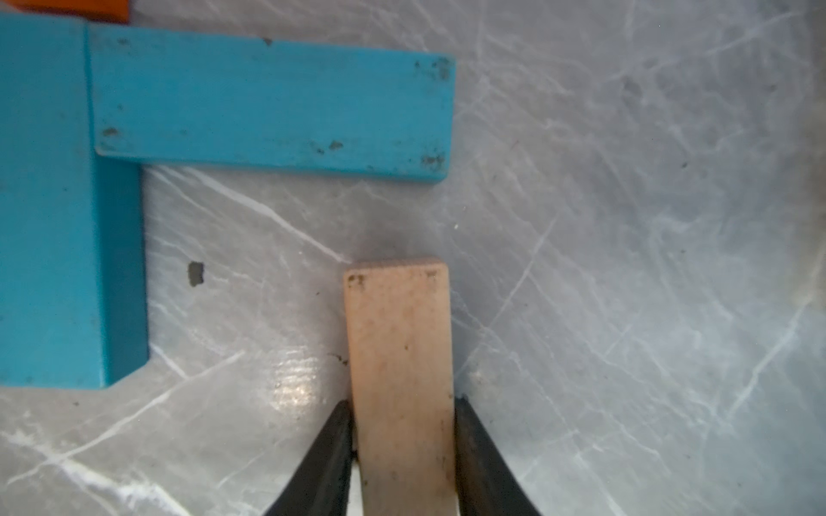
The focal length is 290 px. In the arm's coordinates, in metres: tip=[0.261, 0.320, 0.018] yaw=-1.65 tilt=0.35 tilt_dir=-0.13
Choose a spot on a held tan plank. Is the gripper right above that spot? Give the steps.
Held tan plank: at (399, 320)
Going straight down, the gripper lands at: (406, 417)
Gap right in the picture ≈ -0.003 m
Gap up in the picture ≈ 0.035 m
Picture right, in the arm's axes = (cos(yaw), sin(yaw)) = (cos(-1.65), sin(-1.65)) = (-0.079, -0.997)
Picture up, in the arm's axes = (-sin(yaw), cos(yaw)) = (0.997, -0.079)
Move = gap right · picture right + gap up · picture up = -0.003 · (-0.079, -0.997) + 0.035 · (0.997, -0.079) = (0.035, 0.000) m
Target = tip + move = (0.261, 0.320) + (0.035, 0.000) = (0.296, 0.320) m
Length of the move = √(0.035² + 0.000²) = 0.035 m
Lined up (within 0.02 m)? 0.035 ≥ 0.02, so no
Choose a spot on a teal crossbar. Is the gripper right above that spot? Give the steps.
Teal crossbar: at (267, 107)
Going straight down, the gripper lands at: (406, 417)
Gap right in the picture ≈ -0.036 m
Gap up in the picture ≈ 0.086 m
Picture right, in the arm's axes = (cos(yaw), sin(yaw)) = (cos(-1.65), sin(-1.65)) = (-0.079, -0.997)
Picture up, in the arm's axes = (-sin(yaw), cos(yaw)) = (0.997, -0.079)
Move = gap right · picture right + gap up · picture up = -0.036 · (-0.079, -0.997) + 0.086 · (0.997, -0.079) = (0.089, 0.029) m
Target = tip + move = (0.261, 0.320) + (0.089, 0.029) = (0.350, 0.349) m
Length of the move = √(0.089² + 0.029²) = 0.094 m
Lined up (within 0.02 m)? 0.094 ≥ 0.02, so no
